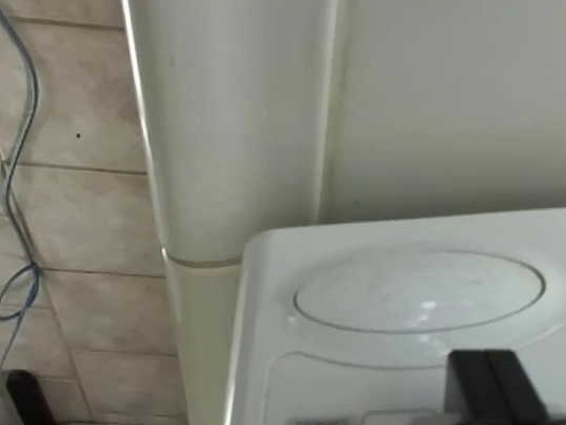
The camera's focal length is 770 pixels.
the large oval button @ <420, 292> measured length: 2.5 inches
